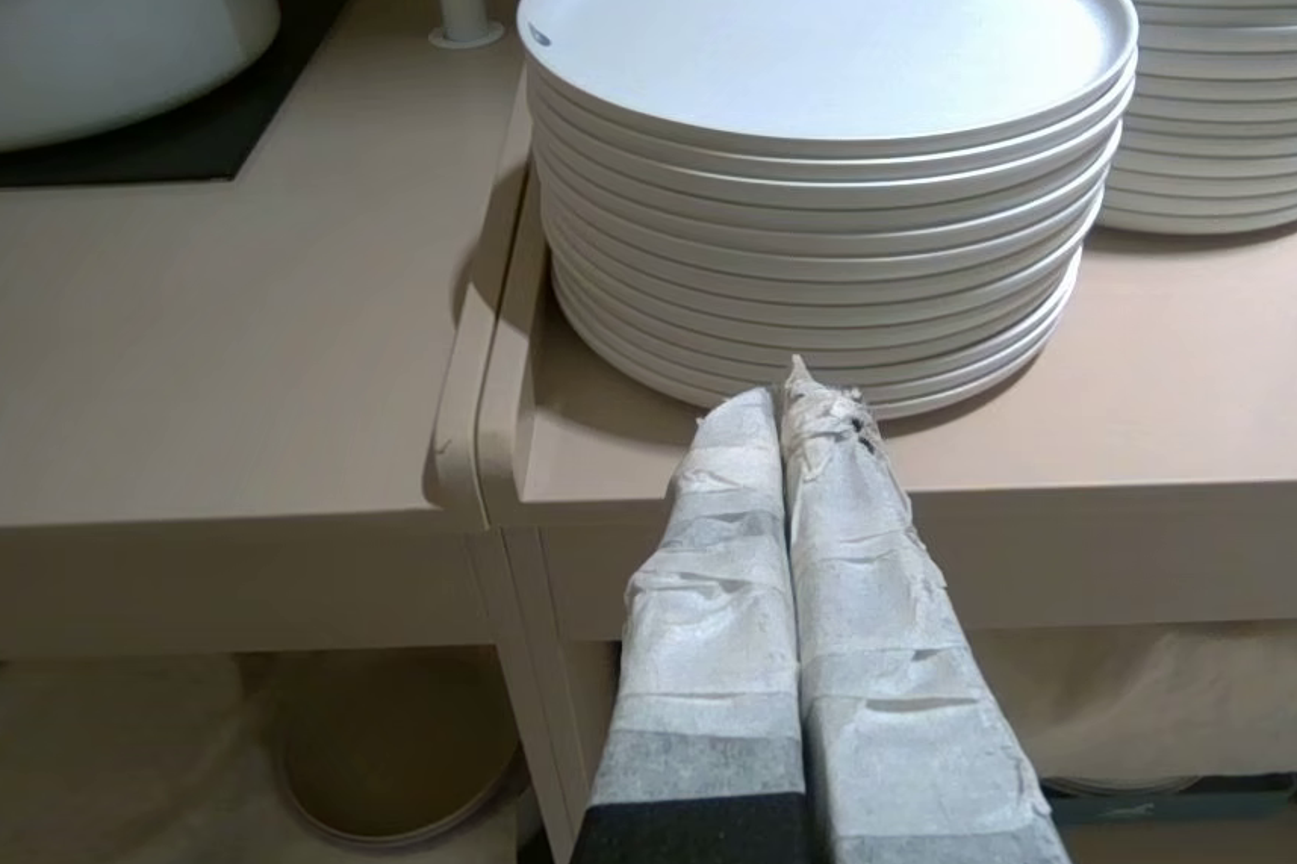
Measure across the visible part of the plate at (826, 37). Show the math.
Real size ~ 22.9 cm
Opposite edges: (522, 37), (1135, 37)
Apparent size = 1135 - 522 = 613 px
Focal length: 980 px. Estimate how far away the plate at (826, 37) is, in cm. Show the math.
Distance from the camera = focal length * real size / apparent size = 980 * 22.9 / 613 = 36.6 cm
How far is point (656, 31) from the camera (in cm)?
37.8
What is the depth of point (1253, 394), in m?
0.402
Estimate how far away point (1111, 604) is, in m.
0.420
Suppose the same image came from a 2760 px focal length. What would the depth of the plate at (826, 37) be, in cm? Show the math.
Distance from the camera = focal length * real size / apparent size = 2760 * 22.9 / 613 = 103.1 cm
